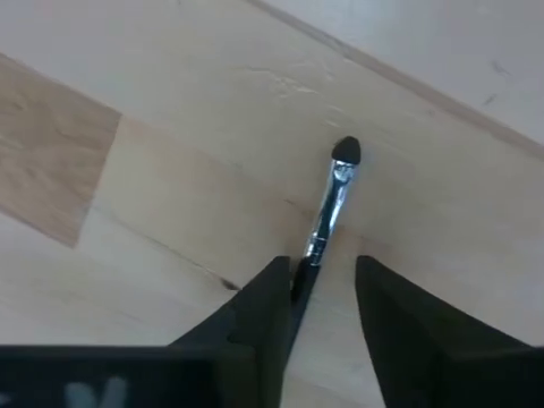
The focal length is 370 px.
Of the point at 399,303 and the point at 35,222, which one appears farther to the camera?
the point at 35,222

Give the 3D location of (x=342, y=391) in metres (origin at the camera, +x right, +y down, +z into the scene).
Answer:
(0.022, 0.059, 0.114)

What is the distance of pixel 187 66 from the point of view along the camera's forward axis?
9.6cm

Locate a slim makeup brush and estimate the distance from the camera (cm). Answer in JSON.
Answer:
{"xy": [329, 210], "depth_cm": 10.0}

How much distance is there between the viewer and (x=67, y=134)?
10.5 cm

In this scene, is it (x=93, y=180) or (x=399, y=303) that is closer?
(x=399, y=303)

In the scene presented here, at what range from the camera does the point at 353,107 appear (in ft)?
0.305

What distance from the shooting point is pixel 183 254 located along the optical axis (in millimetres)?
110

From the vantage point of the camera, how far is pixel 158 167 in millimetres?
104

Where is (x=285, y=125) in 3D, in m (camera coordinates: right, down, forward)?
(0.004, -0.021, 0.097)

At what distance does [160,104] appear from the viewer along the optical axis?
0.100 meters

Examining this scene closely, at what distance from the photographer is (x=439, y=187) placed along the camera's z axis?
95mm

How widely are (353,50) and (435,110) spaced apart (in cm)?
2.6

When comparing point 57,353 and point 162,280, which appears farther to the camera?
point 162,280

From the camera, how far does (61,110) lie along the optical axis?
0.340ft

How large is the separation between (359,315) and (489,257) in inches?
1.53

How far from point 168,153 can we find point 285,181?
0.033m
